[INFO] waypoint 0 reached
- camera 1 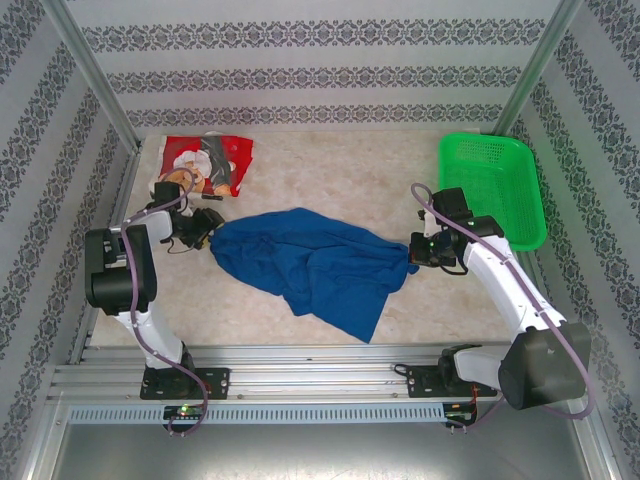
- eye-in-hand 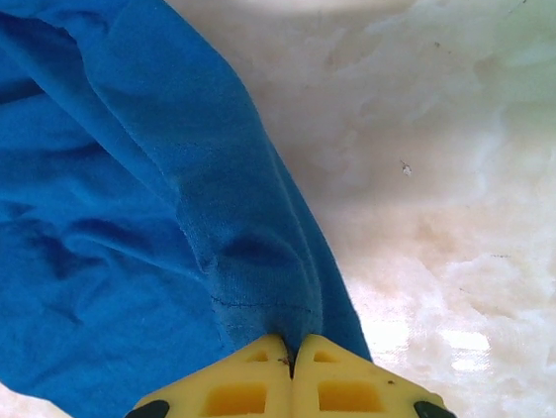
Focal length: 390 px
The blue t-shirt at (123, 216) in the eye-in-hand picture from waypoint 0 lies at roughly 23 cm from the camera.
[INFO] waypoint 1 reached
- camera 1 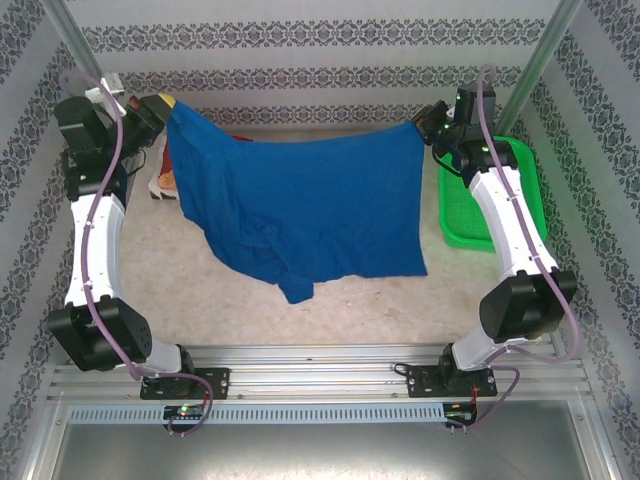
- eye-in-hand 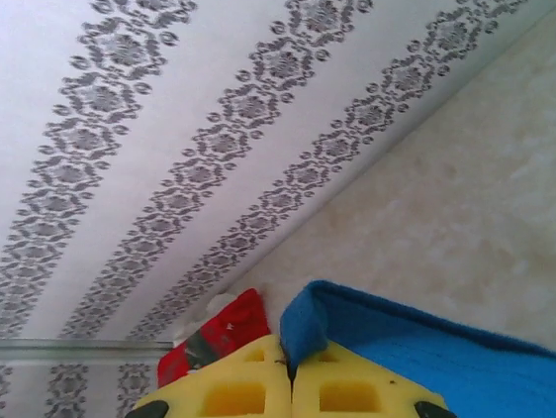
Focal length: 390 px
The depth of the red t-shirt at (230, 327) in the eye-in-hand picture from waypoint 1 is 63 cm.
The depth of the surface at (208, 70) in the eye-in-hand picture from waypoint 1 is 38 cm.
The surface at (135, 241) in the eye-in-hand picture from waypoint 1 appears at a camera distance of 58 cm.
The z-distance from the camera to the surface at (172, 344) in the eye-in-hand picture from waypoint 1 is 94 cm.
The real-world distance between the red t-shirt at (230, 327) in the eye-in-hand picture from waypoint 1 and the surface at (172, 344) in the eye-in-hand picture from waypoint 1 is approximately 38 cm.
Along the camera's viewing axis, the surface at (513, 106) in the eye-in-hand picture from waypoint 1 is 40 cm out.
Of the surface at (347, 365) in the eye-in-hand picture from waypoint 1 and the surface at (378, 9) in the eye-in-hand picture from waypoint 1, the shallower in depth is the surface at (347, 365) in the eye-in-hand picture from waypoint 1.
